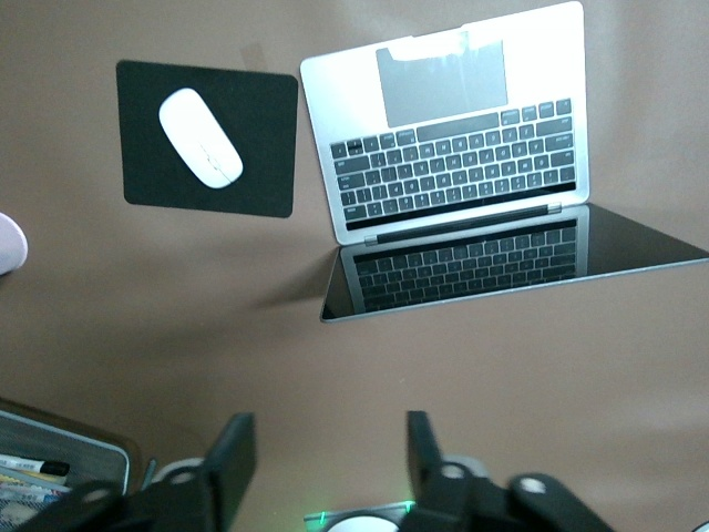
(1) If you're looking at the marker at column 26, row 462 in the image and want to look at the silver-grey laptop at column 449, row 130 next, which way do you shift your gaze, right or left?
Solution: Right.
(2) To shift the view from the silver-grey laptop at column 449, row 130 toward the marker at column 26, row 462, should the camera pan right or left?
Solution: Left.
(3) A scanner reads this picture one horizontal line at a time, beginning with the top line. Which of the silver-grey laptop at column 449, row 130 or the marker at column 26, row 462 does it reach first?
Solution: The silver-grey laptop.
